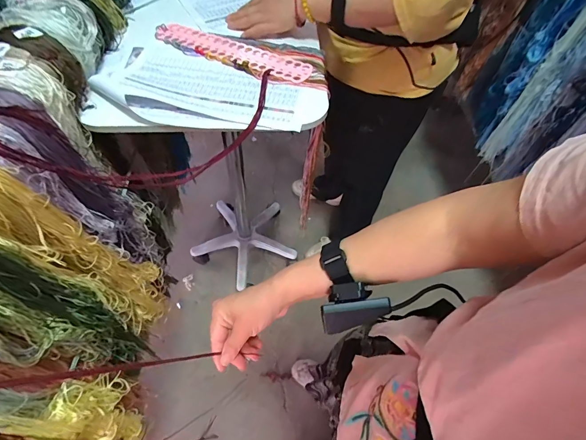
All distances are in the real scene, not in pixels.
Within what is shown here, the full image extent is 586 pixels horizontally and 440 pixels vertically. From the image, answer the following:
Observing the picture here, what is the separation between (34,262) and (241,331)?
236mm

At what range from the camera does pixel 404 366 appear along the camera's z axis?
367 millimetres

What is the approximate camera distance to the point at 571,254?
0.23m

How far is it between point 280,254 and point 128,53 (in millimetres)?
884

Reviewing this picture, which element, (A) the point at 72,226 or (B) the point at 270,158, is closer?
(A) the point at 72,226

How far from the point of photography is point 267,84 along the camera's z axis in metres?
0.55

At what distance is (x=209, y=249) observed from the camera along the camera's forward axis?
4.292 ft

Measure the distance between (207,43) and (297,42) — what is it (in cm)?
15.3

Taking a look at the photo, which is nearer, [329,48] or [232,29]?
[232,29]

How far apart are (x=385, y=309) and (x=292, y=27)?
19.53 inches

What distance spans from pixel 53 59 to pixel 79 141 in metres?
0.11

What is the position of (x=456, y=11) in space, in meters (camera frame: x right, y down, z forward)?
(0.309, -0.395, 0.652)

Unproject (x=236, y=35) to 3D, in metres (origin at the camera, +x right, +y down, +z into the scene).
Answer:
(-0.099, -0.325, 0.607)

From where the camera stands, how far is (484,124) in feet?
3.80

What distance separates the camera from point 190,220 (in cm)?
144.7

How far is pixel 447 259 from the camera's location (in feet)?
1.06

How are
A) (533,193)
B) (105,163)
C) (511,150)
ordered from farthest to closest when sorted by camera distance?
(511,150) → (105,163) → (533,193)

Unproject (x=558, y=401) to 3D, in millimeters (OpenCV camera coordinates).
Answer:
(137, 93, 178)

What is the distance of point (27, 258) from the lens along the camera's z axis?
0.36 meters

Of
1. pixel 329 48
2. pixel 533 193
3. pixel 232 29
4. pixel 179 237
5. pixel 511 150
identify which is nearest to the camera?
pixel 533 193

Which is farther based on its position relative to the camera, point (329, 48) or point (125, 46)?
point (329, 48)

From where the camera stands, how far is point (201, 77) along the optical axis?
55.2cm

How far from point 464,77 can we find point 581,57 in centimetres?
40.1
